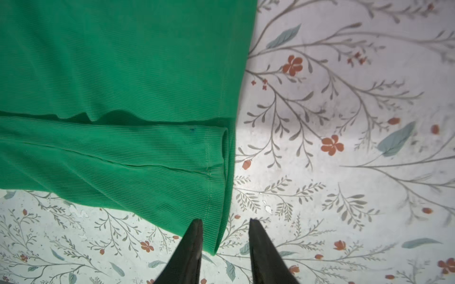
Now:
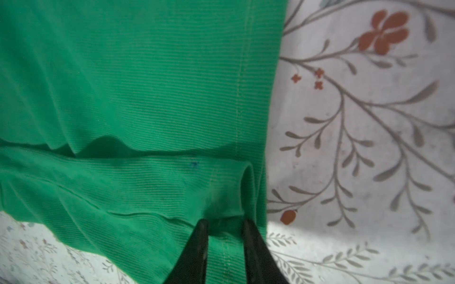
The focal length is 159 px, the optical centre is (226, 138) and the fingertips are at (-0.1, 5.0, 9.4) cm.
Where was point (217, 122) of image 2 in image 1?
[208, 104]
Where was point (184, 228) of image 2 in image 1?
[183, 174]
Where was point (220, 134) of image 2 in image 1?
[209, 111]
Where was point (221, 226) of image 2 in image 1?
[209, 171]
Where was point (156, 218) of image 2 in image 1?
[160, 168]
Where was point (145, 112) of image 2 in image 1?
[158, 93]
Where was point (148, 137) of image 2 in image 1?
[159, 111]
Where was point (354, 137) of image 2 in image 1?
[280, 116]
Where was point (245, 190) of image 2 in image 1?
[223, 147]
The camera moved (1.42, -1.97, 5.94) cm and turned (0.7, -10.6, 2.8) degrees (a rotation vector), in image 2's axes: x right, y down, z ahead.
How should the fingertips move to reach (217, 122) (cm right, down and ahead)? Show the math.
Same point in image 1: (208, 104)
Lens distortion: small
Corrected for the turn = (208, 104) rotated by (-0.7, 10.6, -2.8) degrees = (236, 106)
Shift in x = 236 - 217 = 19 px
Pixels from centre = 236 - 226 = 10 px
Depth = (focal length * move right - pixels from centre * move ahead) / shift = (159 * 1.42 - 10 * 5.94) / 19 = (225.78 - 59.4) / 19 = 166.38 / 19 = 8.8 cm
Right of the camera = (x - centre x) * depth / focal length = (217 - 226) * 8.8 / 159 = -0.5 cm
Down from the camera = (y - centre y) * depth / focal length = (122 - 138) * 8.8 / 159 = -0.9 cm
Offset = (right, down, depth) - fingertips = (-0.5, -0.9, 8.8) - (-0.1, 5.0, 9.4) = (-0.4, -5.9, -0.6) cm
Between the fingers? no
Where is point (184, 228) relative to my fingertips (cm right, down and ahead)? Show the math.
Same point in image 1: (183, 174)
Lens distortion: small
Corrected for the turn = (183, 174) rotated by (-0.7, 10.6, -2.8) degrees = (215, 176)
Shift in y = 176 - 228 = -52 px
Pixels from centre = 176 - 138 = 38 px
Depth = (focal length * move down - pixels from centre * move ahead) / shift = (159 * (-1.97) - 38 * 5.94) / (-52) = (-313.23 - 225.72) / (-52) = -538.95 / (-52) = 10.4 cm
Right of the camera: about -2.7 cm
Down from the camera: about 5.6 cm
Offset = (right, down, depth) - fingertips = (-2.7, 5.6, 10.4) - (-0.1, 5.0, 9.4) = (-2.6, 0.6, 1.0) cm
Between the fingers? maybe
